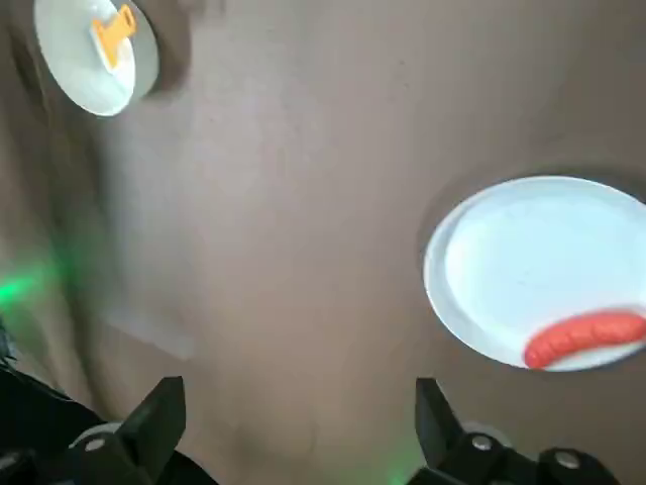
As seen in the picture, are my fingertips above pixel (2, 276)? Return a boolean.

False

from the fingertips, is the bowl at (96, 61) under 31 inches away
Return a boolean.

True

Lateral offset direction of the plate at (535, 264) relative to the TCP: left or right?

Right

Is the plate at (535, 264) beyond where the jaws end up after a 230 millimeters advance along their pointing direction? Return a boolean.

False

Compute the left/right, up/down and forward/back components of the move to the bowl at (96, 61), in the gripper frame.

Left 9.1 inches, up 8.5 inches, forward 10.9 inches

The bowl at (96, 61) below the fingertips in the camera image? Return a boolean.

False

